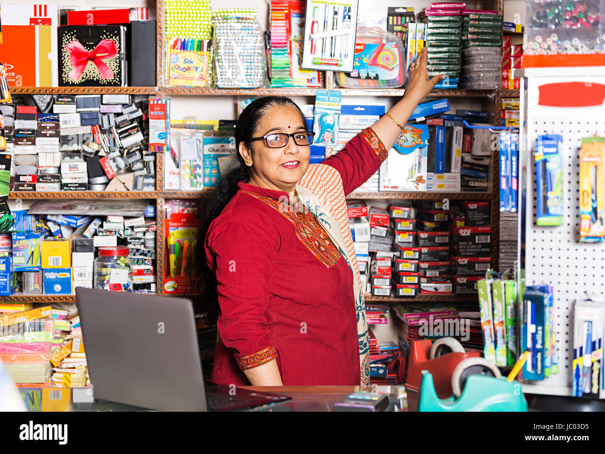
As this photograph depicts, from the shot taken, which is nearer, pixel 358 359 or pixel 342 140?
pixel 358 359

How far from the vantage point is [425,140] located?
3.06m

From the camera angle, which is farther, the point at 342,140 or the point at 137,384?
the point at 342,140

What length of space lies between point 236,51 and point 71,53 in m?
0.91

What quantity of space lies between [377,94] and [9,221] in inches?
76.6

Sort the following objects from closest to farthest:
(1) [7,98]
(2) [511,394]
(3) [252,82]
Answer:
(2) [511,394], (1) [7,98], (3) [252,82]

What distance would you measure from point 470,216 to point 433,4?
1.23 m

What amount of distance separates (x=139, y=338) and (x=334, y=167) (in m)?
1.28

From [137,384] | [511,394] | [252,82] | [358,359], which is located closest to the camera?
[511,394]

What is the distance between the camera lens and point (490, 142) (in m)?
3.02

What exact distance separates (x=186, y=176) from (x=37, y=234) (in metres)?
0.90

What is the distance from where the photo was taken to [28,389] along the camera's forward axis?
1436 mm

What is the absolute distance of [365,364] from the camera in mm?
2161

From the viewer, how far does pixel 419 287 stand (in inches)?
122

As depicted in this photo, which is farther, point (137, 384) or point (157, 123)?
point (157, 123)

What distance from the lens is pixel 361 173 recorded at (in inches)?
93.5

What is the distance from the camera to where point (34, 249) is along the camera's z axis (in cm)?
301

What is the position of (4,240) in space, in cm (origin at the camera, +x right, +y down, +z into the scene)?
(-168, 7, 304)

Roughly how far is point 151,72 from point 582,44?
87.9 inches

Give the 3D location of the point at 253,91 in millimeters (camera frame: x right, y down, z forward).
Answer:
(-268, -733, 2933)

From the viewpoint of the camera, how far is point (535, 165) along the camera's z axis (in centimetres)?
133

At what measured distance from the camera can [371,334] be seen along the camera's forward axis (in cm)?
319

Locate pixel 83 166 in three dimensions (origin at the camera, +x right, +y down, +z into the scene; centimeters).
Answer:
(-122, -34, 302)
